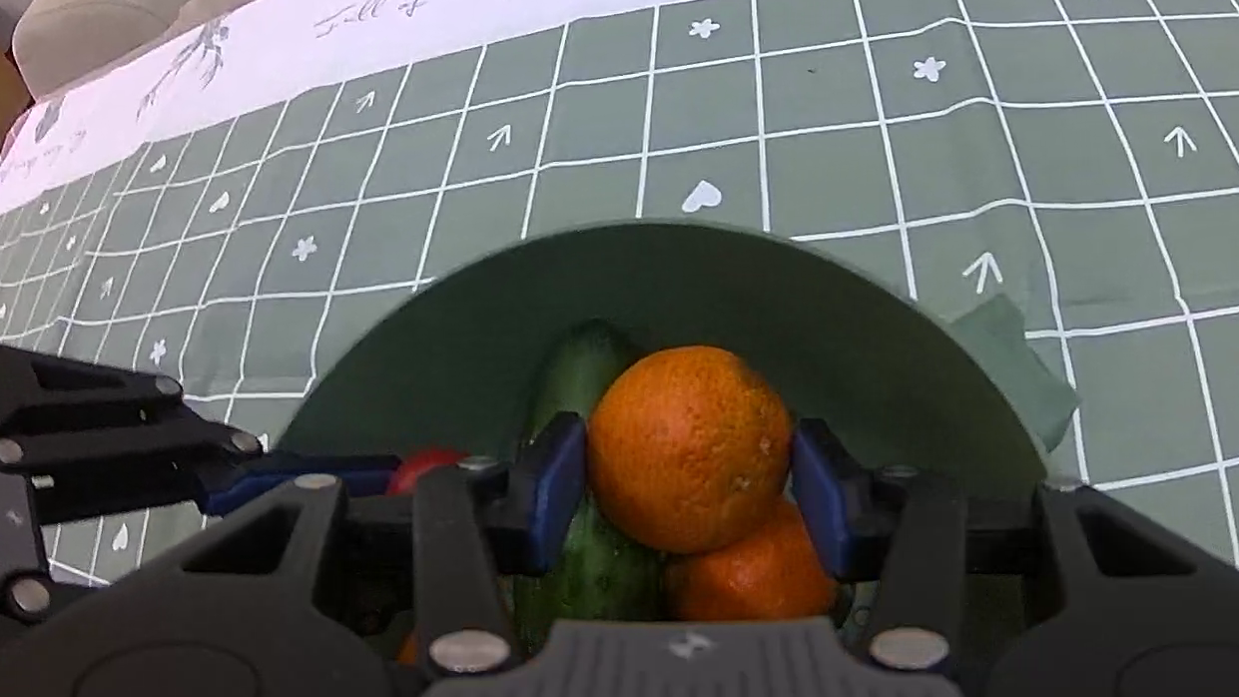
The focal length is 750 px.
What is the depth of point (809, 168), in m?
0.272
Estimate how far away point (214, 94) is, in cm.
43.6
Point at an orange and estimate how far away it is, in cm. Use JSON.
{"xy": [689, 438], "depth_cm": 13.3}
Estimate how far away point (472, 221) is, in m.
0.300
